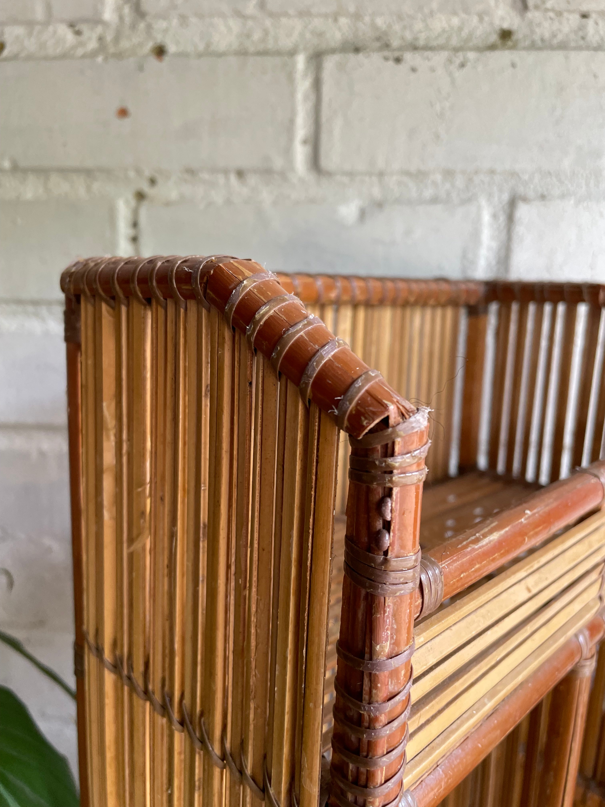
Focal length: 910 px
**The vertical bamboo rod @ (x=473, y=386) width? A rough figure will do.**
11 millimeters.

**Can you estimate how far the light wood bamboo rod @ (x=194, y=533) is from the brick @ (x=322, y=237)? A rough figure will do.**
314 millimeters.

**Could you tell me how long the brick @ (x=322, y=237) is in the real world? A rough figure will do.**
214 millimeters.

